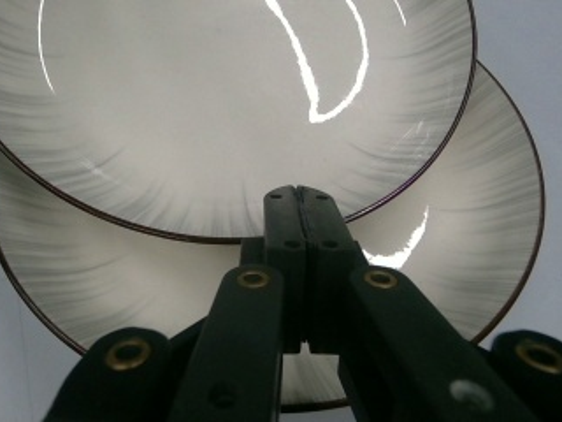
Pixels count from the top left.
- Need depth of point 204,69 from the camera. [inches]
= 7
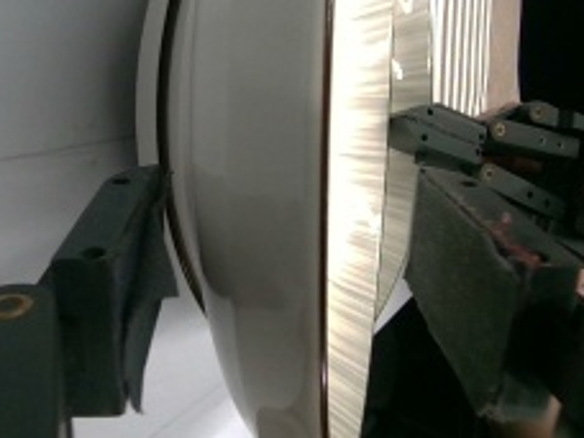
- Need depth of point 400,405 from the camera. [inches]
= 22
